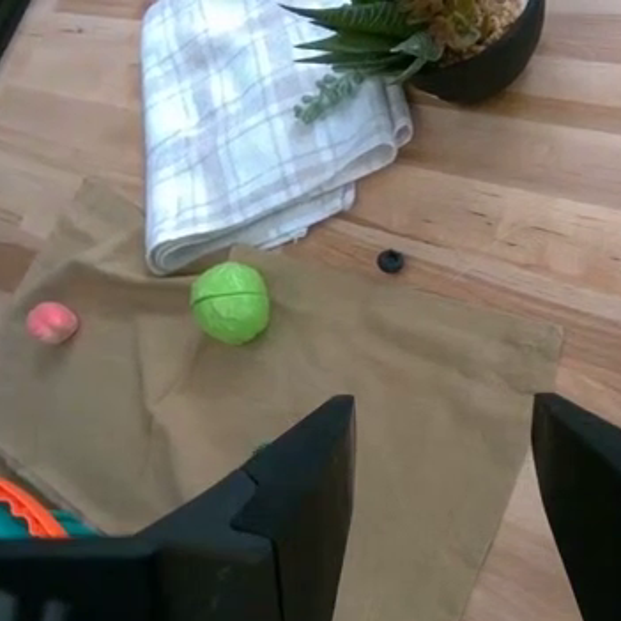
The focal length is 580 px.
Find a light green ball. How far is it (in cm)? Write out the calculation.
Position in the image: (230, 303)
Endpoints: (213, 267), (249, 340)
Apparent size = √((249 - 213)² + (340 - 267)²) = 81 px
True size ≈ 5.1 cm
Depth = focal length × true size / apparent size = 580 × 5.1 / 81 = 36.5 cm
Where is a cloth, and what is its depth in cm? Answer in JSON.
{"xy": [253, 174], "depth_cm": 39.2}
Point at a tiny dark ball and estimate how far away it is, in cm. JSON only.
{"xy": [391, 259], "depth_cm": 35.4}
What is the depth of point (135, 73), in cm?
51.6
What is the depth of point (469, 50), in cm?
30.3
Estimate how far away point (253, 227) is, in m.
0.392
